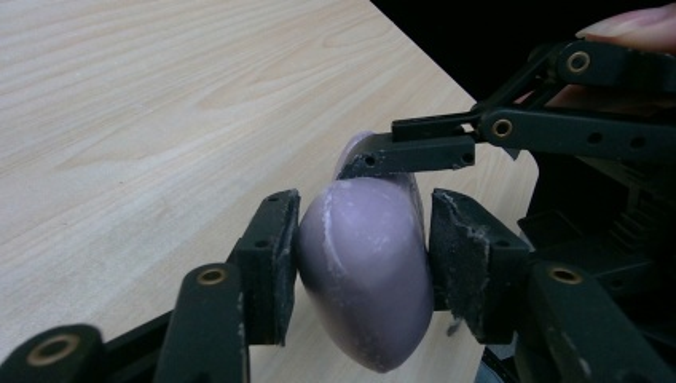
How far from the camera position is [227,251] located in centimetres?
19.7

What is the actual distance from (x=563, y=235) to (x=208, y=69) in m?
0.247

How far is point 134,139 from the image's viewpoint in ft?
0.671

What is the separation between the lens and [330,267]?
0.280 ft

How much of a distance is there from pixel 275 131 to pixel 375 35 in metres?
0.212

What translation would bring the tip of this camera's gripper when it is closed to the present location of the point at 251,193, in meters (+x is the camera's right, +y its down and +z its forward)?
(-0.066, -0.006, 0.109)

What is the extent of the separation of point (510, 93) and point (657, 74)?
32 millimetres

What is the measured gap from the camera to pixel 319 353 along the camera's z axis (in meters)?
0.193

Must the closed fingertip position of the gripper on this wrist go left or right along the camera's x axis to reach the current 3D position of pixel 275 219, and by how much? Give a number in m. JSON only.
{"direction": "left", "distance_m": 0.025}

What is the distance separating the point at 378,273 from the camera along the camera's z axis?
8.5 cm

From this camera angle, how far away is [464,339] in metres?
0.243

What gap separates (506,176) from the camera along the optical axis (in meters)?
0.374

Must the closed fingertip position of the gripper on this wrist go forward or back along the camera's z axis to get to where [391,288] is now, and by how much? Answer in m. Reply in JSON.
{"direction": "back", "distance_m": 0.027}

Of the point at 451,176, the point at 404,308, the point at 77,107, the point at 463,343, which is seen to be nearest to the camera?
the point at 404,308

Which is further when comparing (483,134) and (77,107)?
(77,107)

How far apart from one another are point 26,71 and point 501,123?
24.9 cm

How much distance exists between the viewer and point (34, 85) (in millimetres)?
193

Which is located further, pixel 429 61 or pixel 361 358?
pixel 429 61

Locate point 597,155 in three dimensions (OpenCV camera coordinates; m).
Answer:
(0.069, -0.010, 0.092)

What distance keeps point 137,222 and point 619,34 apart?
0.683ft

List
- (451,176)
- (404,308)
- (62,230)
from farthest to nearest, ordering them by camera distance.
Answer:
1. (451,176)
2. (62,230)
3. (404,308)

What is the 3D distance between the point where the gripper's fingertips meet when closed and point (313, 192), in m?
0.135

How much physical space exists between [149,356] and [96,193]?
153mm

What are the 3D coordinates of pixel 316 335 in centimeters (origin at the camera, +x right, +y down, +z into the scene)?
(-1.2, 8.2, 19.7)

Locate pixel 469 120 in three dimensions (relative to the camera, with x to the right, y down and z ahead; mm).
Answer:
(38, -21, 101)

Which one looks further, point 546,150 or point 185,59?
point 185,59

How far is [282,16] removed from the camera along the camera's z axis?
1.090 feet
